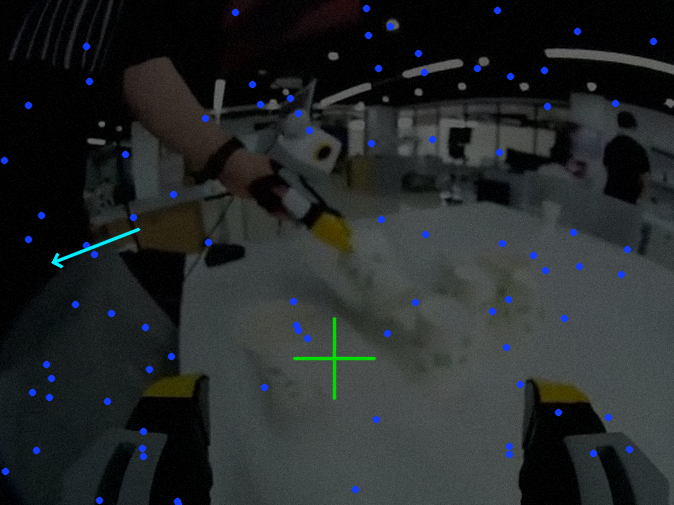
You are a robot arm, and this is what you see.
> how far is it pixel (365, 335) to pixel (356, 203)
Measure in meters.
~4.354 m
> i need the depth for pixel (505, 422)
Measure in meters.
~0.178 m
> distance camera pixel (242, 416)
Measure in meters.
~0.213 m
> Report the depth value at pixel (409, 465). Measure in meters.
~0.159 m
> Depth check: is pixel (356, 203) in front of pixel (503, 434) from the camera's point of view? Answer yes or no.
no
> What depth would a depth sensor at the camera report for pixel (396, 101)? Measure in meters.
~5.104 m
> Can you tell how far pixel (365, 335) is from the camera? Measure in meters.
~0.324 m
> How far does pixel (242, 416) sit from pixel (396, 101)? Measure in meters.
~6.113 m
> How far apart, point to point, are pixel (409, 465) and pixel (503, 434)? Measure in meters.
~0.091 m
